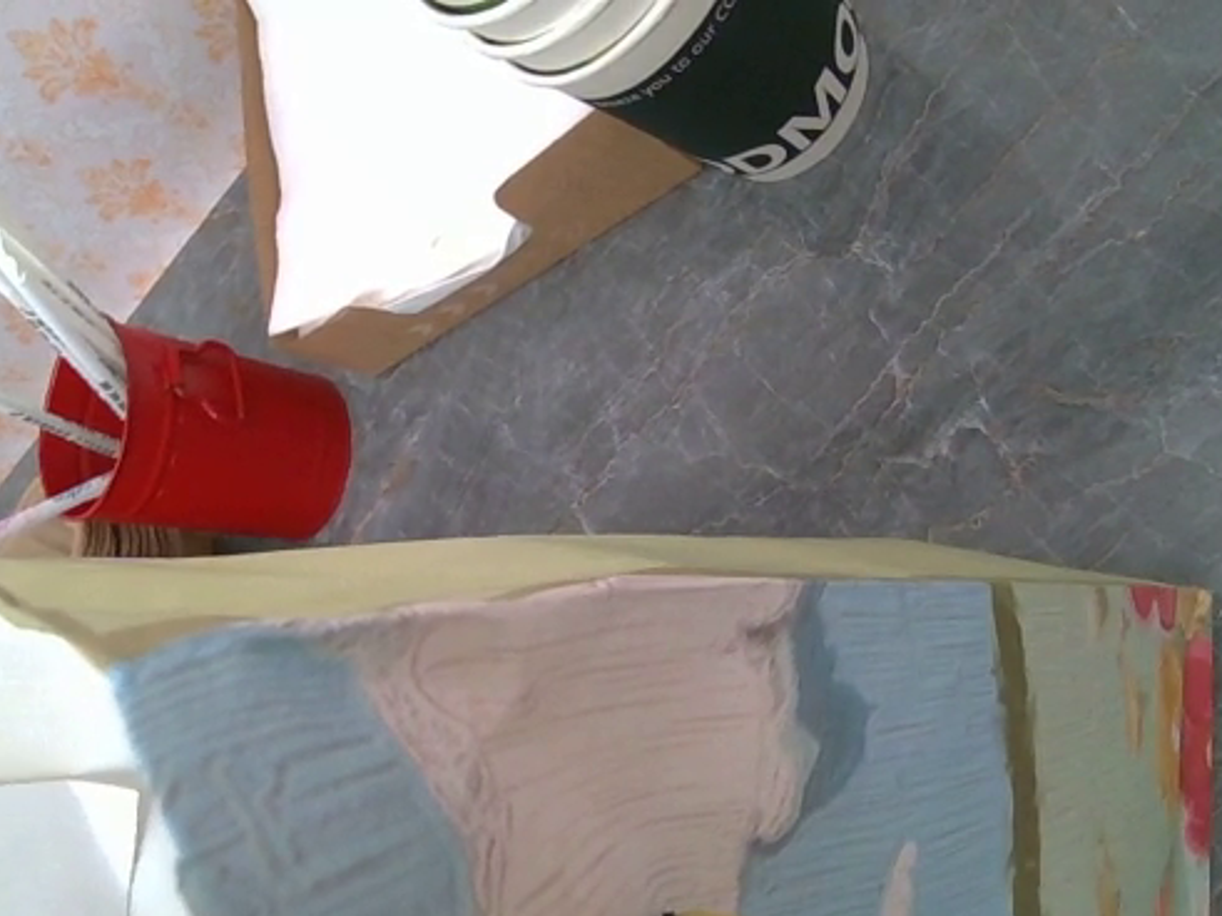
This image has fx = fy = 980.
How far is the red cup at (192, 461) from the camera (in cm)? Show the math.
Actual size ≈ 8.8 cm
Opposite edges: (186, 529), (205, 344)
Size in pixels = √((205 − 186)² + (529 − 344)²) = 186 px
Depth = focal length × actual size / size in pixels = 980 × 8.8 / 186 = 46.4 cm
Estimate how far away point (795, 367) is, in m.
0.337
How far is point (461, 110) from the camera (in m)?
0.389
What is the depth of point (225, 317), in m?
0.595
